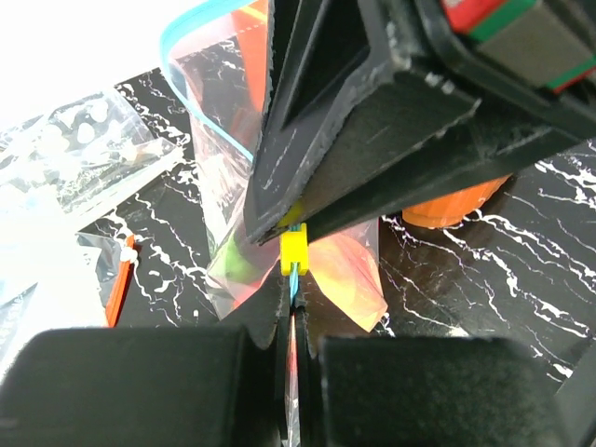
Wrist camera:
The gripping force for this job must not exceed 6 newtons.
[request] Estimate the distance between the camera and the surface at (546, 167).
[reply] 17.7 inches.
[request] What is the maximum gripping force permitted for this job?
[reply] The maximum permitted gripping force is 6 newtons.
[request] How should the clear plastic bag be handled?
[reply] Hold it gently and avoid pulling hard, so that the thin plastic does not tear.
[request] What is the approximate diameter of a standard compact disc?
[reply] A standard compact disc is approximately 12 centimetres in diameter.
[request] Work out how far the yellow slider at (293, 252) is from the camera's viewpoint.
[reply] 4.7 inches.
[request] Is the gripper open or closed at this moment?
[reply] Nearly closed.
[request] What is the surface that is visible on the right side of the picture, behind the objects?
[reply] It is a dark tabletop with a white, marble-like vein pattern.
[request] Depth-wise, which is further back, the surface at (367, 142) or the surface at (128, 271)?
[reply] The surface at (128, 271).
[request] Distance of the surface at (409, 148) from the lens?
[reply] 2.6 inches.
